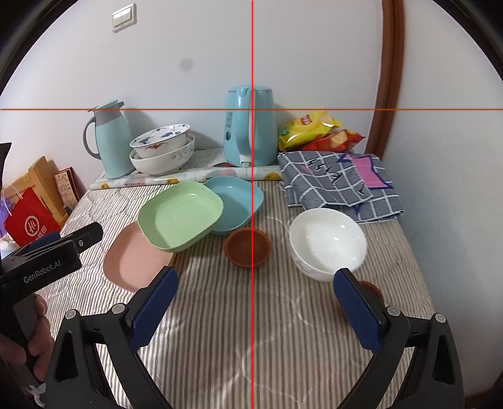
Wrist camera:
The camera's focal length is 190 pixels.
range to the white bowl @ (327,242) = 30.5 cm.
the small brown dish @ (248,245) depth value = 31.7 cm.
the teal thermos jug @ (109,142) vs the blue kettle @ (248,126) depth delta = 5.5 cm.
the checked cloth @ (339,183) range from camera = 39.0 cm.
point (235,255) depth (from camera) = 30.2 cm.
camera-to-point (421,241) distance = 38.8 cm.
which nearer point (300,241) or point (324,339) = Point (324,339).
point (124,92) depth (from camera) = 42.1 cm.
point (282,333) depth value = 22.7 cm.
